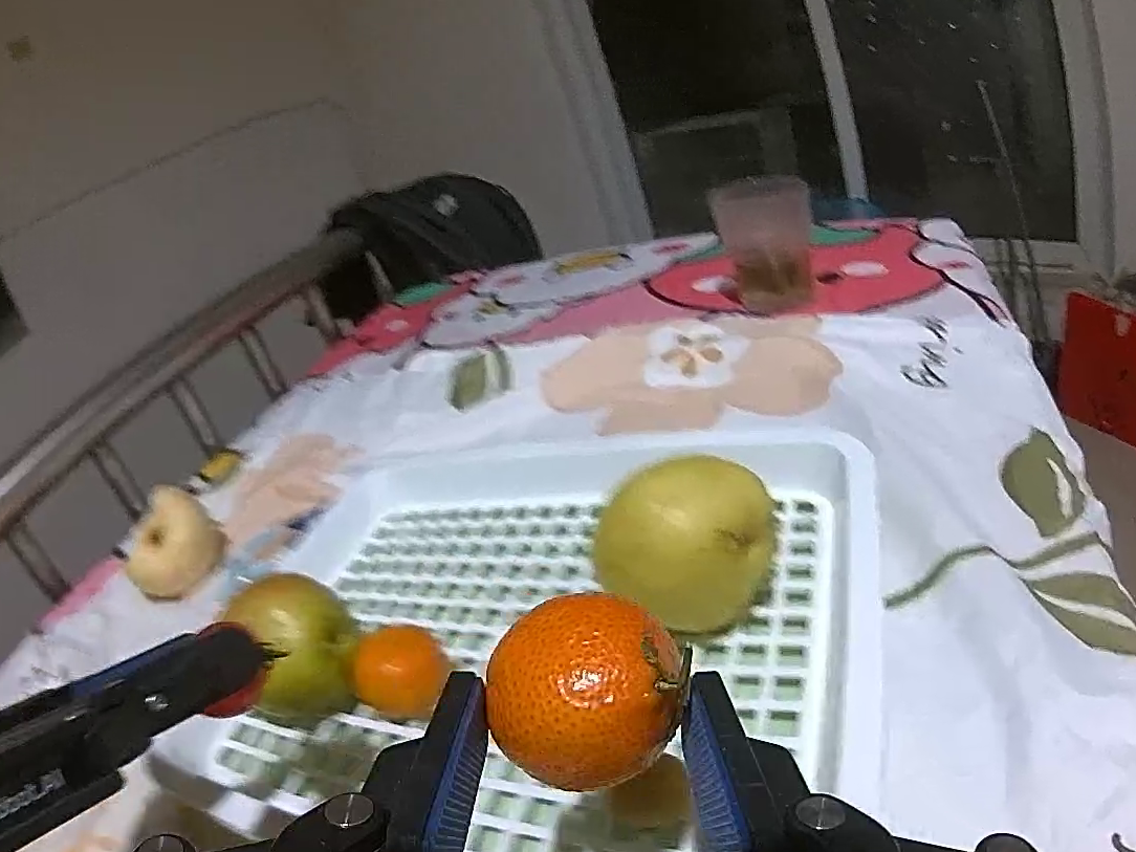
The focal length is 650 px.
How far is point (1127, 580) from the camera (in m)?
0.944
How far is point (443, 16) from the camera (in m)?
1.589
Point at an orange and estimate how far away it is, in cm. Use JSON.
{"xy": [584, 677], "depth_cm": 10.8}
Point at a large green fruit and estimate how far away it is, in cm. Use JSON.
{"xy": [683, 540], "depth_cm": 22.3}
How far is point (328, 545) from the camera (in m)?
0.373
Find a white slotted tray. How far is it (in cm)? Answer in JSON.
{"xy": [451, 545], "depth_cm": 35.9}
